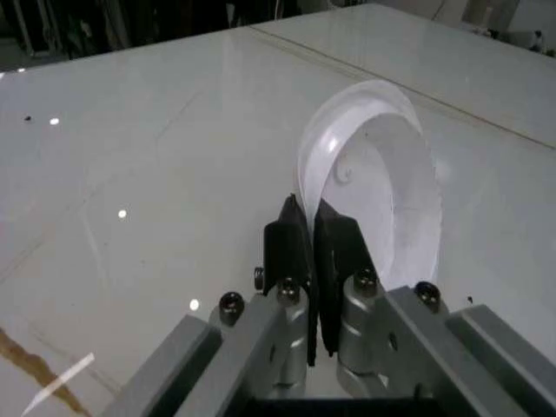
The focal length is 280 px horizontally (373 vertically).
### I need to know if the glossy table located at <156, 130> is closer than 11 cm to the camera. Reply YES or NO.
NO.

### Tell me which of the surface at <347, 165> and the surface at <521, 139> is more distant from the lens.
surface at <521, 139>

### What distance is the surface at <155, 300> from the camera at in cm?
13.9

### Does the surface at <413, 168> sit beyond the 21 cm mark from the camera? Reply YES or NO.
NO.

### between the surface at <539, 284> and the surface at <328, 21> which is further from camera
surface at <328, 21>

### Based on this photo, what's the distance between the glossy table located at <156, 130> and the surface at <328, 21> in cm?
41.0

